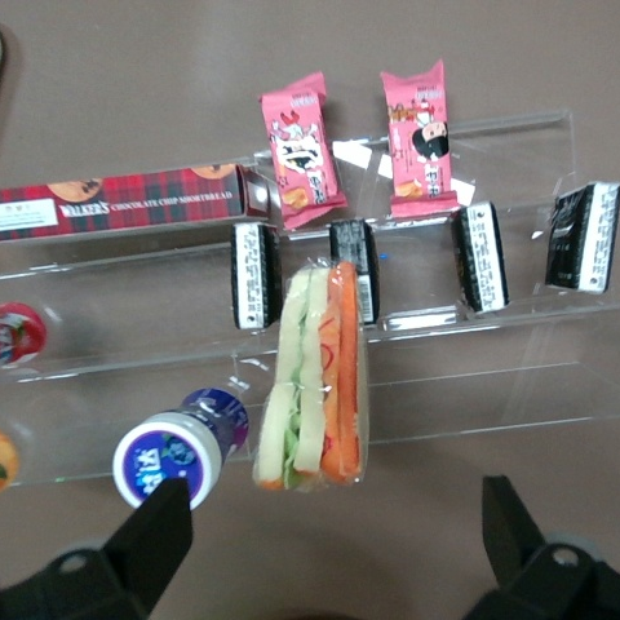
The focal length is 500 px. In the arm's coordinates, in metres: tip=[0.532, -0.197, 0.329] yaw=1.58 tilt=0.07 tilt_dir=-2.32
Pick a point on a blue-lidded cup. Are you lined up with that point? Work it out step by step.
Blue-lidded cup: at (167, 455)
Spot straight below the gripper: (369, 380)
Gap right in the image ≈ -0.108 m
Gap up in the image ≈ -0.032 m
Image right, in the arm's axes = (cos(yaw), sin(yaw)) = (cos(1.58), sin(1.58)) = (-0.009, 1.000)
Image up, in the arm's axes = (-sin(yaw), cos(yaw)) = (-1.000, -0.009)
Move = gap right × image right + gap up × image up = -0.108 × (-0.009, 1.000) + (-0.032) × (-1.000, -0.009) = (0.033, -0.108) m
New position = tip + move = (0.532, -0.197) + (0.033, -0.108) = (0.565, -0.305) m
Length of the move = √(0.033² + (-0.108)²) = 0.113 m
Lined up (within 0.02 m)? 0.113 ≥ 0.02, so no
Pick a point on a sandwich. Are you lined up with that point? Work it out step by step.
Sandwich: at (317, 380)
Spot straight below the gripper: (369, 380)
Gap right in the image ≈ -0.028 m
Gap up in the image ≈ 0.005 m
Image right, in the arm's axes = (cos(yaw), sin(yaw)) = (cos(1.58), sin(1.58)) = (-0.009, 1.000)
Image up, in the arm's axes = (-sin(yaw), cos(yaw)) = (-1.000, -0.009)
Move = gap right × image right + gap up × image up = -0.028 × (-0.009, 1.000) + 0.005 × (-1.000, -0.009) = (-0.005, -0.028) m
New position = tip + move = (0.532, -0.197) + (-0.005, -0.028) = (0.527, -0.225) m
Length of the move = √((-0.005)² + (-0.028)²) = 0.028 m
Lined up (within 0.02 m)? 0.028 ≥ 0.02, so no
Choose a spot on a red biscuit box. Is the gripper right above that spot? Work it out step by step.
Red biscuit box: at (96, 207)
Spot straight below the gripper: (369, 380)
Gap right in the image ≈ -0.213 m
Gap up in the image ≈ 0.118 m
Image right, in the arm's axes = (cos(yaw), sin(yaw)) = (cos(1.58), sin(1.58)) = (-0.009, 1.000)
Image up, in the arm's axes = (-sin(yaw), cos(yaw)) = (-1.000, -0.009)
Move = gap right × image right + gap up × image up = -0.213 × (-0.009, 1.000) + 0.118 × (-1.000, -0.009) = (-0.116, -0.214) m
New position = tip + move = (0.532, -0.197) + (-0.116, -0.214) = (0.416, -0.411) m
Length of the move = √((-0.116)² + (-0.214)²) = 0.243 m
Lined up (within 0.02 m)? 0.243 ≥ 0.02, so no
